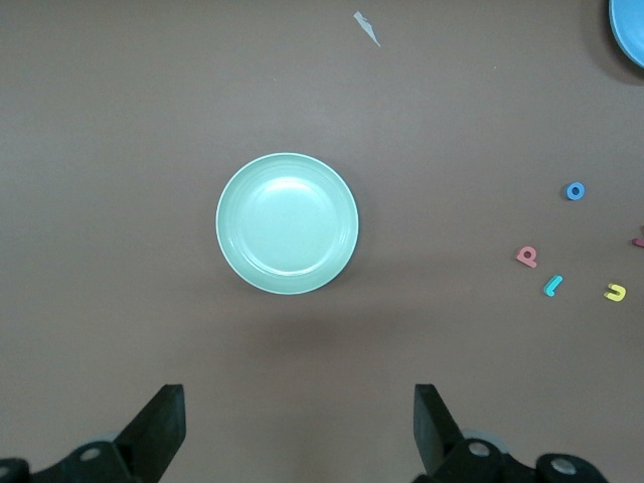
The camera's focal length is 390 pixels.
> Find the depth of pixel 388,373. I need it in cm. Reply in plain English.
Somewhere near 59.7 centimeters.
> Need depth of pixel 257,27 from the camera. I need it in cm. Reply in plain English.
52.5 centimeters, roughly.
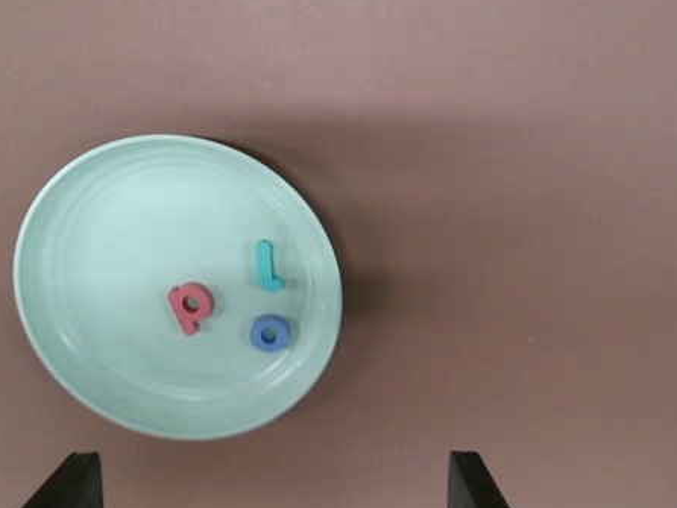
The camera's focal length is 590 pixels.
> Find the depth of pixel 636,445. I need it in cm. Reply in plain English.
Somewhere near 41.3 centimeters.
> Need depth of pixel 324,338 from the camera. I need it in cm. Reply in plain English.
36.1 centimeters, roughly.
